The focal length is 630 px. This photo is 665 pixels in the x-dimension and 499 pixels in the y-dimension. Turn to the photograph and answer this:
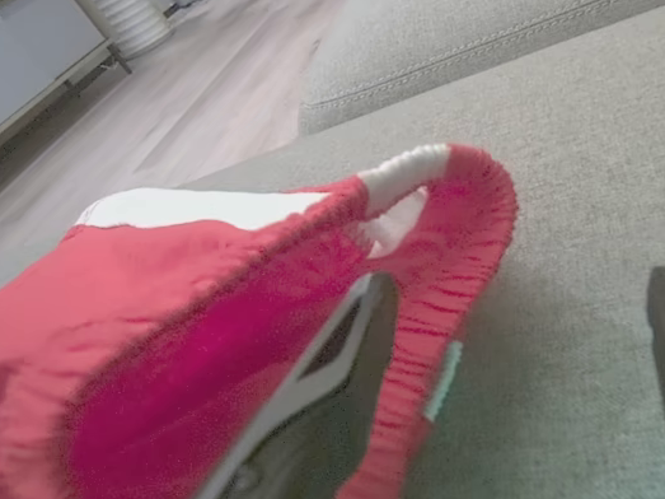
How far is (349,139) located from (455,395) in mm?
193

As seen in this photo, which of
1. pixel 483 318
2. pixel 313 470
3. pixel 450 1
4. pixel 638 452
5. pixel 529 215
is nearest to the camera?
pixel 313 470

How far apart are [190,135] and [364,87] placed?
1.46 metres

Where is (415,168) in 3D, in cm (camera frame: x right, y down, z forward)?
(1.8, -1.8, 13.7)

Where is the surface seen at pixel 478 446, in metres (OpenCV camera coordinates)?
(0.032, 0.044, 0.137)

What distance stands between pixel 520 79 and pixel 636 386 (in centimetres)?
19.0

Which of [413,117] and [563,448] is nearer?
[563,448]

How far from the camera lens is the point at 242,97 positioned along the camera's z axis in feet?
6.39

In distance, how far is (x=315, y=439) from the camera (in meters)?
0.08

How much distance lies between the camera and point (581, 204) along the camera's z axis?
17.6cm

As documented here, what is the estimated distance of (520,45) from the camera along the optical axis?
45.1cm

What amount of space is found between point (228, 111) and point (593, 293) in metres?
1.84

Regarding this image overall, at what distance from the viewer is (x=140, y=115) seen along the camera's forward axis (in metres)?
2.38

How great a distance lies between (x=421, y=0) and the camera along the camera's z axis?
52.6 cm

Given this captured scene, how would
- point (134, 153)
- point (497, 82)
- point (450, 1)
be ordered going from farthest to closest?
point (134, 153) → point (450, 1) → point (497, 82)

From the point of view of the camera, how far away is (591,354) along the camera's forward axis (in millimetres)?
136

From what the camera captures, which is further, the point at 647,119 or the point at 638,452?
the point at 647,119

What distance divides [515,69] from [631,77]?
79mm

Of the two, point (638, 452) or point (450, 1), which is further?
point (450, 1)

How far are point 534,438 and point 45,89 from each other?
283.7cm

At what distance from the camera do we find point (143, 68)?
3.06 metres

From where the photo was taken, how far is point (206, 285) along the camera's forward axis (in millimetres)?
130

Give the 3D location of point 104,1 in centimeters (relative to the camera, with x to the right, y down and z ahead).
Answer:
(-98.9, -111.5, 316.5)
